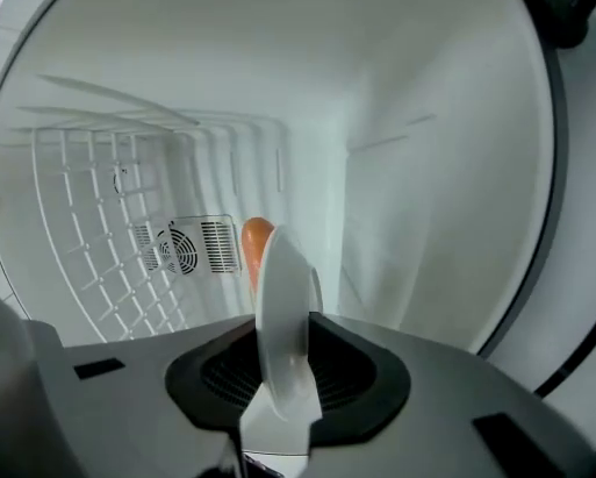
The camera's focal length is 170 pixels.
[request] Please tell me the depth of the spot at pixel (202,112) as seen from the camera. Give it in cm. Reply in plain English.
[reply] From the lens, the spot at pixel (202,112) is about 13.5 centimetres away.
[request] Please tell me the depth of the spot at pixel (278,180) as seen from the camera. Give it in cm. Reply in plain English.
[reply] From the lens, the spot at pixel (278,180) is about 22.6 centimetres away.
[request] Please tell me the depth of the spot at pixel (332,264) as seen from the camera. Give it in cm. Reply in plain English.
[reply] From the lens, the spot at pixel (332,264) is about 27.1 centimetres away.
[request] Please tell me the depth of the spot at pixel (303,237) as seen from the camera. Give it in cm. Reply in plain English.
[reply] From the lens, the spot at pixel (303,237) is about 25.8 centimetres away.
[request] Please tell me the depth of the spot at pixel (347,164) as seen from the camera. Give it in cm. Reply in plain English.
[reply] From the lens, the spot at pixel (347,164) is about 19.3 centimetres away.
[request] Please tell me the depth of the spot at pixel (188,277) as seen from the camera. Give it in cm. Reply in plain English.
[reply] From the lens, the spot at pixel (188,277) is about 27.5 centimetres away.
